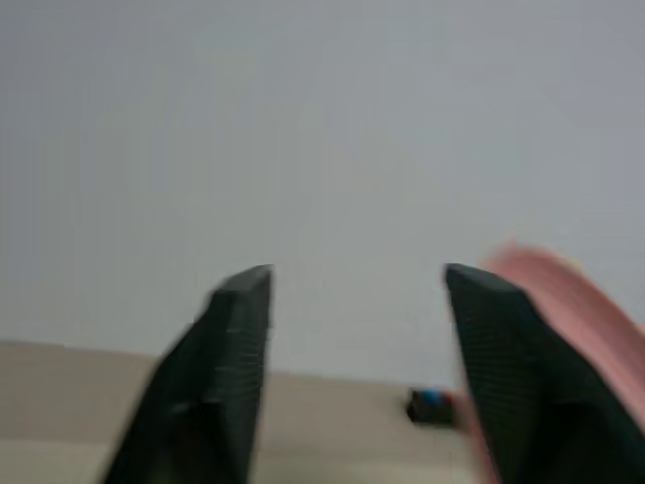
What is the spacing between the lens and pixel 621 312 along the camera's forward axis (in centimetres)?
20.3

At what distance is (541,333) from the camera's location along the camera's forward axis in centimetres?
6.9

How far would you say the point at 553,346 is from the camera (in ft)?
0.221

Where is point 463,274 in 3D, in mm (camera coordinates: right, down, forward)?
(34, 7, 94)

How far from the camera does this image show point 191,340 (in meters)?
0.068

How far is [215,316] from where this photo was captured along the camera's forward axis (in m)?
0.071

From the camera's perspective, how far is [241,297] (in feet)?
0.243

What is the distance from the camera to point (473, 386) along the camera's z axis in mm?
85

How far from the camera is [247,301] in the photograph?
76 millimetres

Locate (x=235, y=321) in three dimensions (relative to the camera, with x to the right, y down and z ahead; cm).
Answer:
(-1.5, 1.4, 7.1)

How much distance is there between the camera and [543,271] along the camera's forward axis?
0.703 feet
